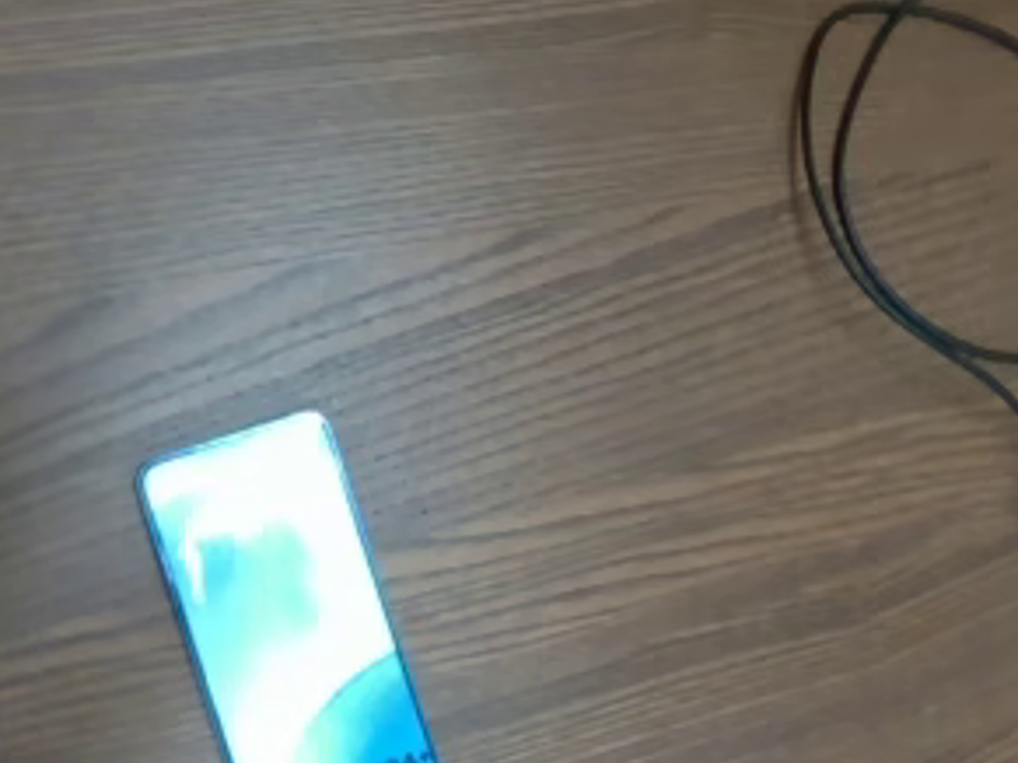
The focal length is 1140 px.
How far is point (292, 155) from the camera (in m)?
0.475
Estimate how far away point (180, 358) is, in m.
0.447
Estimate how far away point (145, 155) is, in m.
0.454
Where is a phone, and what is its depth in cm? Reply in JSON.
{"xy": [243, 502], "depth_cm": 44.0}
